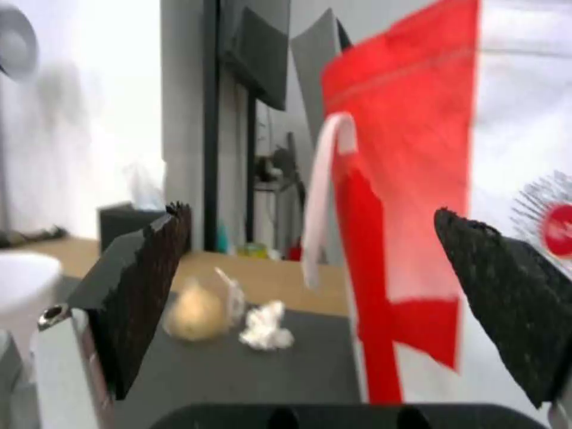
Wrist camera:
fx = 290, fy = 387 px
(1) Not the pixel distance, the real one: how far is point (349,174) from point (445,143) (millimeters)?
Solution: 68
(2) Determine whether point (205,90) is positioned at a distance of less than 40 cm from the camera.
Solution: no
